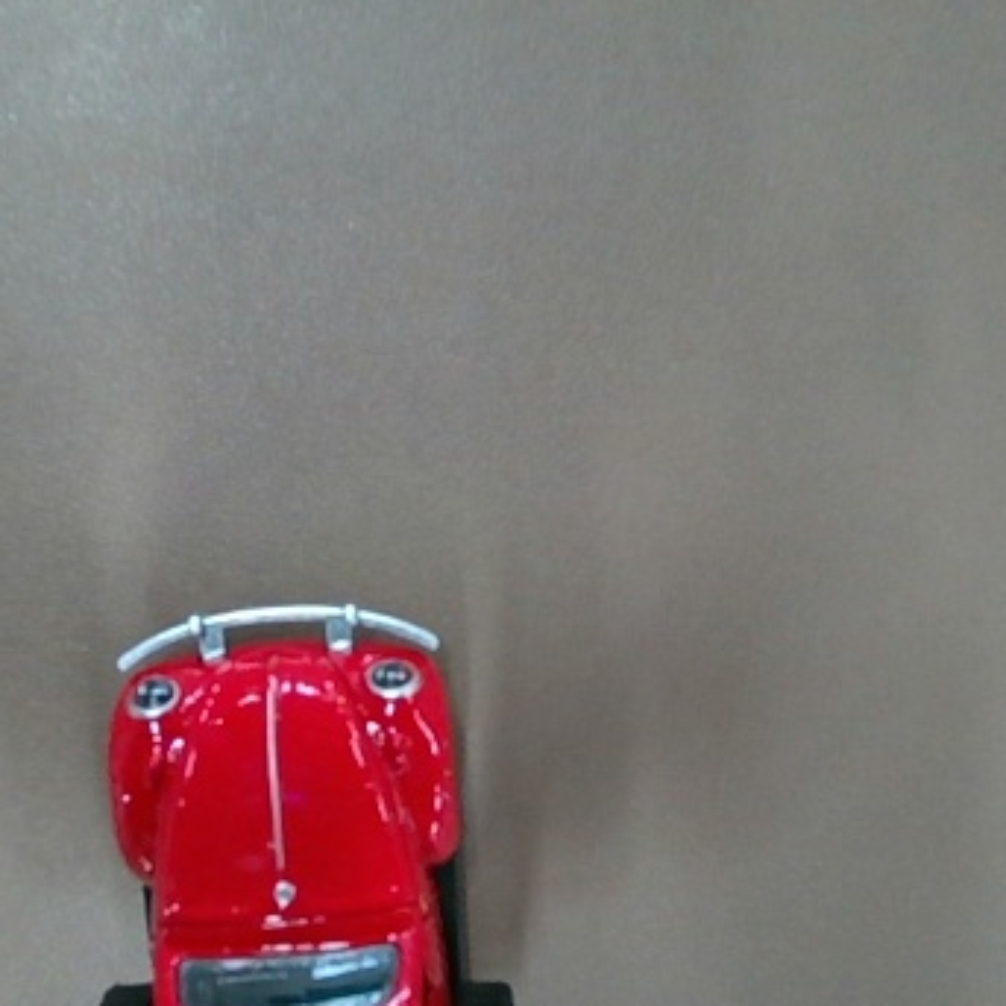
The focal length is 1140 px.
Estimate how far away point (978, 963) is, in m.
0.171
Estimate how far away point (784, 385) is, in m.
0.159
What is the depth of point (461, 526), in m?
0.161
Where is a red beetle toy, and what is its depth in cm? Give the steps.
Position in the image: (285, 778)
Opposite edges: (156, 972), (445, 948)
Apparent size = sqrt((445 - 156)^2 + (972 - 948)^2) = 290 px
Physical size ≈ 3.6 cm
Distance from the camera = focal length * physical size / apparent size = 1140 * 3.6 / 290 = 14.2 cm
